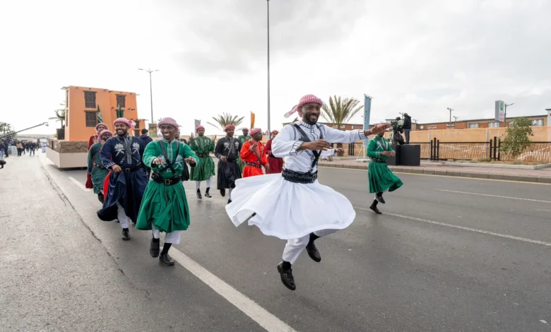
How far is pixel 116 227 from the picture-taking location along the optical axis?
6.23 meters

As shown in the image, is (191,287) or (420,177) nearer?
(191,287)

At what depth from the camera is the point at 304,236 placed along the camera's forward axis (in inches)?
131

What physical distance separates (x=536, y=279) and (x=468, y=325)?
1474mm

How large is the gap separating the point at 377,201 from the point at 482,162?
13.4 metres

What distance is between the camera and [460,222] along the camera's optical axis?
20.0ft

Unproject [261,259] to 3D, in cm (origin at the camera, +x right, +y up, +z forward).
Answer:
(-17, -118, 435)

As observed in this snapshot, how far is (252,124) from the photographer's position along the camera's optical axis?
8953mm

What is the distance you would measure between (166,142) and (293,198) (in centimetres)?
204

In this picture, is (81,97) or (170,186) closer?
(170,186)

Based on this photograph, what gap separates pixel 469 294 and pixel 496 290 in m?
0.32

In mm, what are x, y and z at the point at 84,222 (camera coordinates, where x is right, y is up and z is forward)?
(-3623, -1065, 6551)

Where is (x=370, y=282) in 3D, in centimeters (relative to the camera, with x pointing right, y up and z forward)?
(99, -122, 361)

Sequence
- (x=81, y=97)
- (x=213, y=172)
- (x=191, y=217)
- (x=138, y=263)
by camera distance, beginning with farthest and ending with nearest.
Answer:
(x=81, y=97) → (x=213, y=172) → (x=191, y=217) → (x=138, y=263)

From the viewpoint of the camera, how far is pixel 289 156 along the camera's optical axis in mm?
3682

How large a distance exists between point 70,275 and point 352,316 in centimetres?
314

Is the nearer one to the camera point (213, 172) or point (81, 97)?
point (213, 172)

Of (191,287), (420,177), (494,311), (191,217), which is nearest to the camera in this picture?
(494,311)

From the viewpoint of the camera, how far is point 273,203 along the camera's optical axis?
3.42m

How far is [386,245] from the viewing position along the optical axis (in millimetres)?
4867

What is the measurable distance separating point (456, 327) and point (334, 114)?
2711 centimetres

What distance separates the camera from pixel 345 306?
3113 mm

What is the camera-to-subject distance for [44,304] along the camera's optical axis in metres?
3.22
